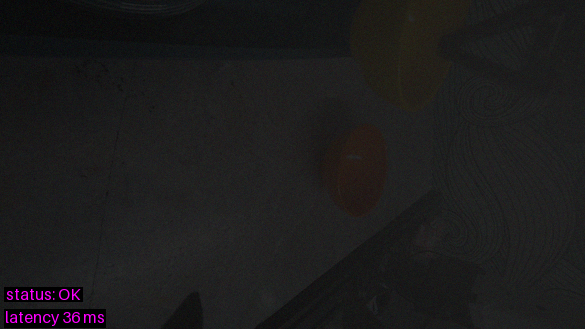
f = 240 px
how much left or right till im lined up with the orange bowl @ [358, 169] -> 13.1 cm to the right
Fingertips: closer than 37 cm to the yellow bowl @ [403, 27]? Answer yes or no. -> yes
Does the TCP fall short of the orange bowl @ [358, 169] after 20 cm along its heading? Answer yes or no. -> yes
